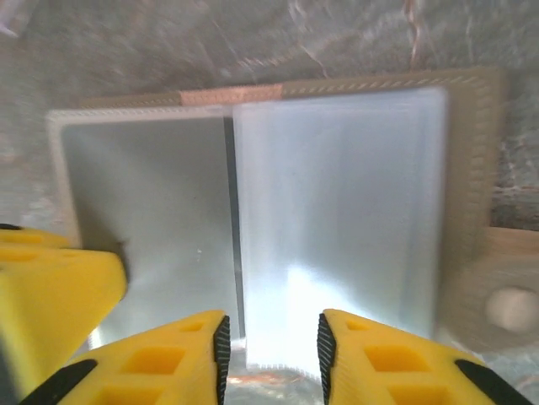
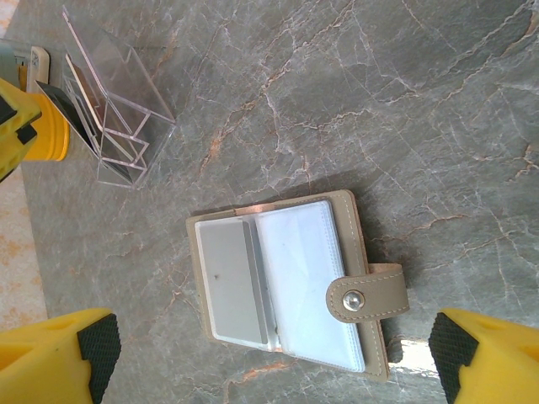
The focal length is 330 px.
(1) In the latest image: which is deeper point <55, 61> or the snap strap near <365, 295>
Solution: point <55, 61>
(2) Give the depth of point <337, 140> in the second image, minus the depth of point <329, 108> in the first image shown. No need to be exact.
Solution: 89 mm
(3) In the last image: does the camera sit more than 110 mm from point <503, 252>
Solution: yes
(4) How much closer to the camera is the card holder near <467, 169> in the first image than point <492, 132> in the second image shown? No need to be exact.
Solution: 50 mm
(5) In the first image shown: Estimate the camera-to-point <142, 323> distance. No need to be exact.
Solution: 124 mm
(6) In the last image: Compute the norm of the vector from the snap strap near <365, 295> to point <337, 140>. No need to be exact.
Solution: 86 mm
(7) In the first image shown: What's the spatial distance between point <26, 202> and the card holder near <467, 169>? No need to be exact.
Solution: 231 mm
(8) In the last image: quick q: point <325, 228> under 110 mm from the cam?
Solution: no
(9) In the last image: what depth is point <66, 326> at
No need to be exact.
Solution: 78 mm
